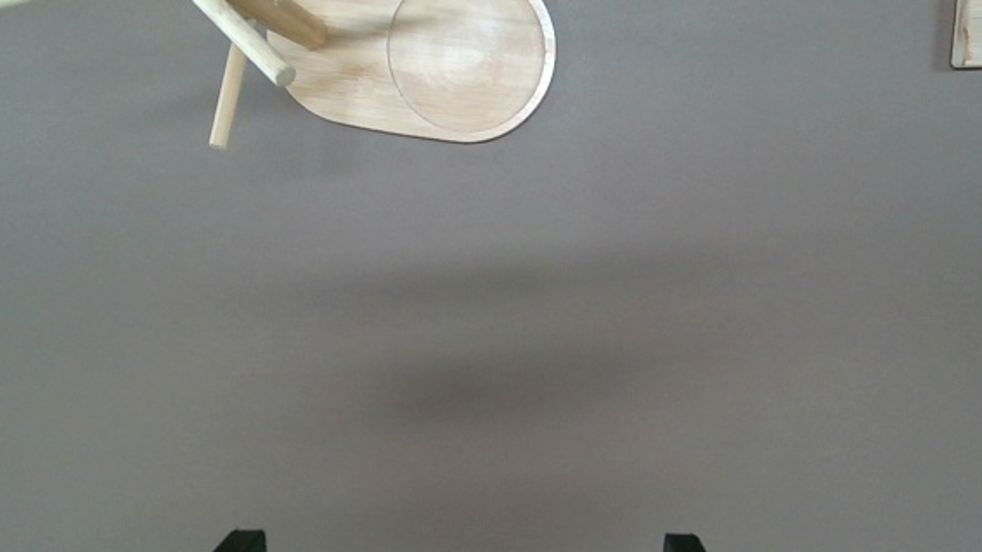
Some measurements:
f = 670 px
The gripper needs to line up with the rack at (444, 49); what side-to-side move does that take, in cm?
Left by 4.0 centimeters.
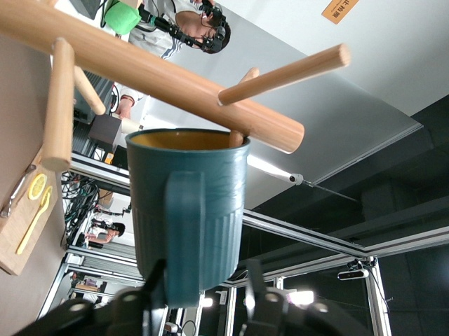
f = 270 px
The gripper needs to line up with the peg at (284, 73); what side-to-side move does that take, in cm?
Right by 3.9 centimeters.
